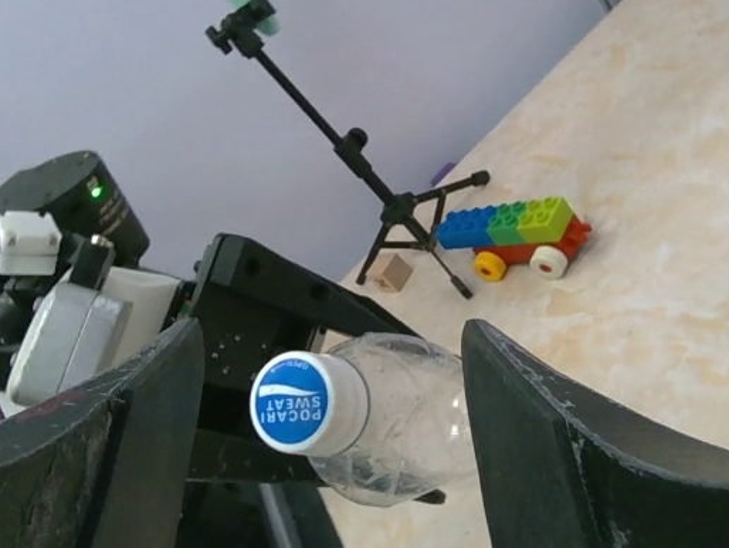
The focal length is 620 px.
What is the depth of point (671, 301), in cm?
40.2
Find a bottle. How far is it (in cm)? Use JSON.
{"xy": [360, 408], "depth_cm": 18.6}
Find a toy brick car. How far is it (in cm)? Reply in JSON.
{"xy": [515, 233], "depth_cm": 50.3}
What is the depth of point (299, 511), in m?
0.505
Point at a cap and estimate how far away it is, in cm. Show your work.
Location: (311, 401)
Endpoints: (250, 396), (368, 412)
Apparent size = sqrt((368 - 250)**2 + (412 - 396)**2) = 119 px
Real size ~ 3.6 cm
Depth = focal length * real size / apparent size = 620 * 3.6 / 119 = 18.8 cm
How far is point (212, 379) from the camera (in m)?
0.255
